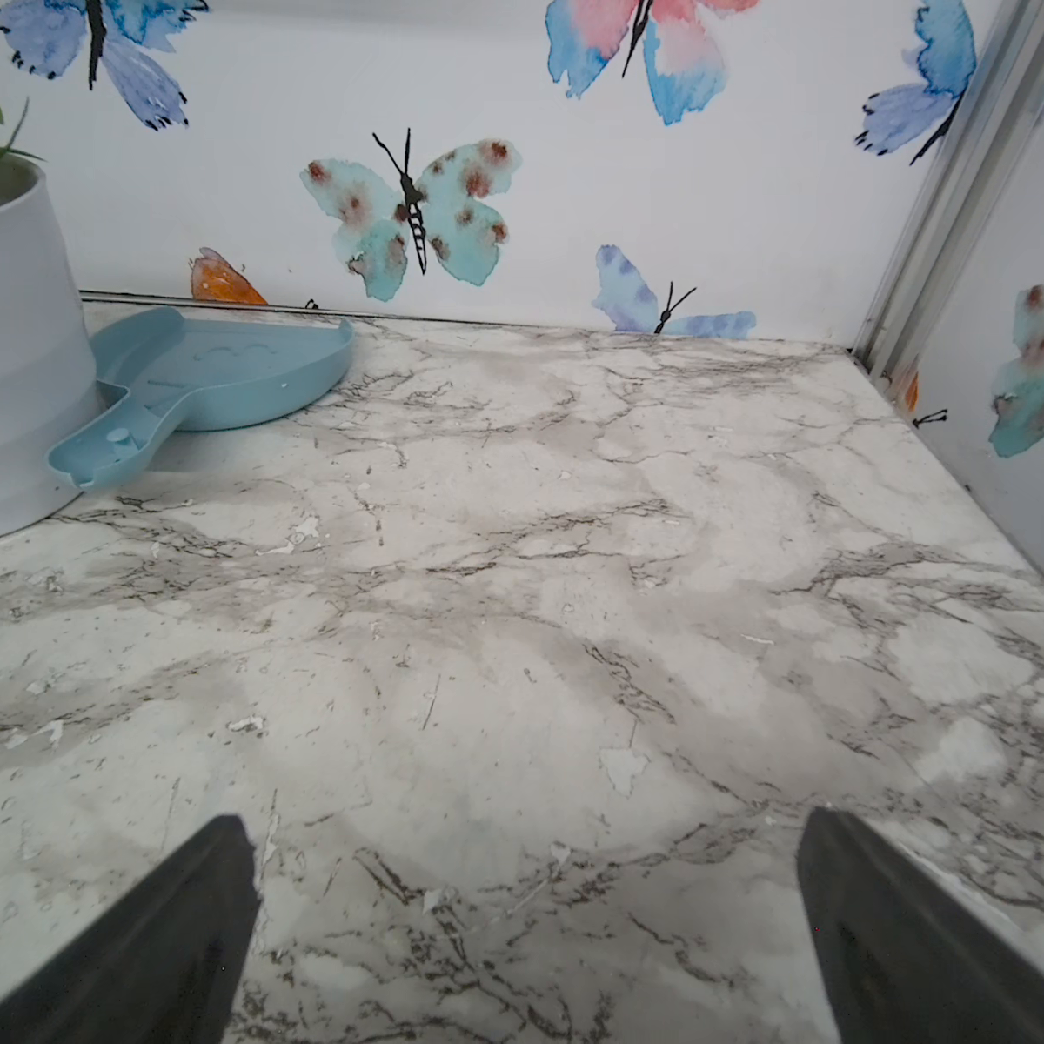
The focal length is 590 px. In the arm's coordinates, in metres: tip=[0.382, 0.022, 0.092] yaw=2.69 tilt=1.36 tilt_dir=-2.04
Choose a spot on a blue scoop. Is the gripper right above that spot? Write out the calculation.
Blue scoop: at (212, 367)
Spot straight below the gripper: (492, 1011)
Offset right in the image: about -0.182 m
Offset up in the image: about 0.283 m
Image right, in the arm's axes = (cos(yaw), sin(yaw)) = (cos(2.69), sin(2.69)) = (-0.900, 0.436)
Image up, in the arm's axes = (-sin(yaw), cos(yaw)) = (-0.436, -0.900)
Move = offset right * image right + offset up * image up = -0.182 * (-0.900, 0.436) + 0.283 * (-0.436, -0.900) = (0.040, -0.334) m
Target = tip + move = (0.382, 0.022) + (0.040, -0.334) = (0.422, -0.312) m
Distance to move = sqrt(0.040^2 + (-0.334)^2) = 0.336 m
Lined up (within 0.02 m)? 0.336 >= 0.02, so no
